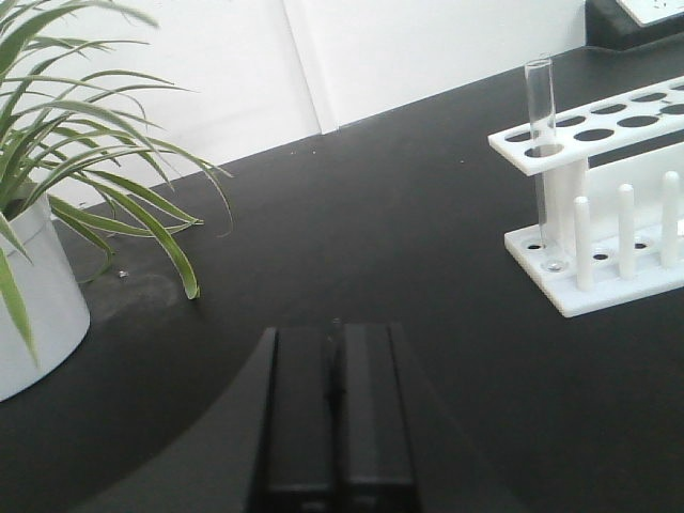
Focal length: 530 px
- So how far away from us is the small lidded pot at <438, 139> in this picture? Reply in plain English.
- This image doesn't seem to have a small lidded pot in it.
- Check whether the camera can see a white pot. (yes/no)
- yes
